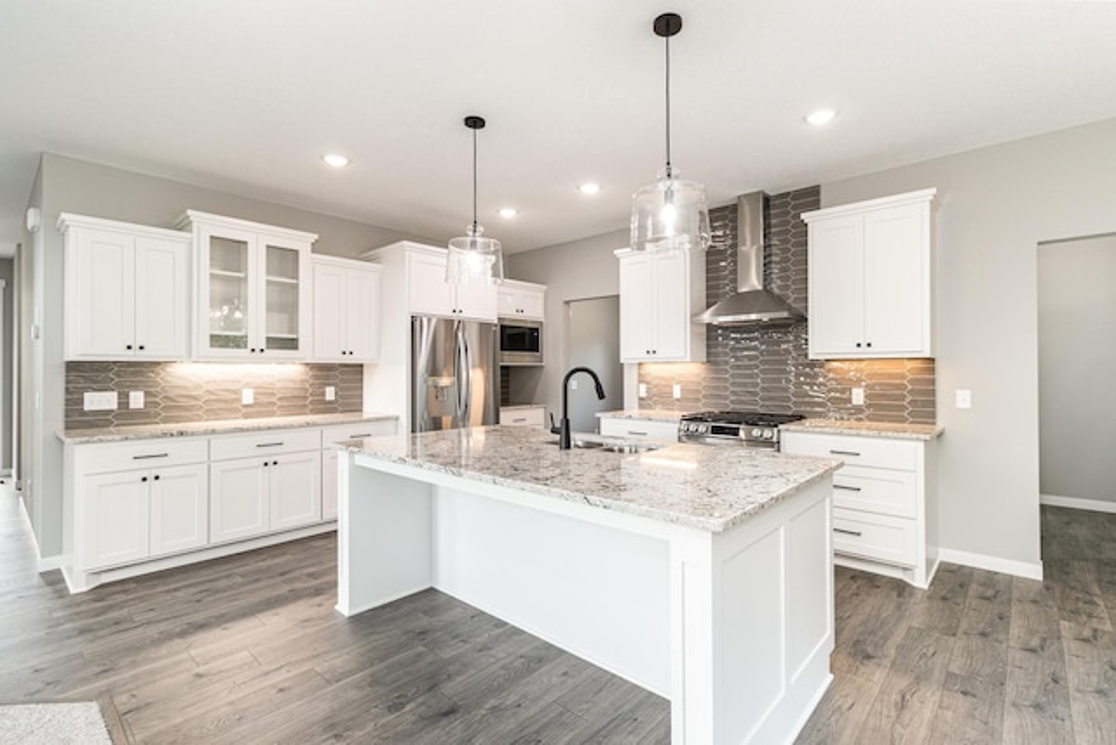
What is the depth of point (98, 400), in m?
3.646
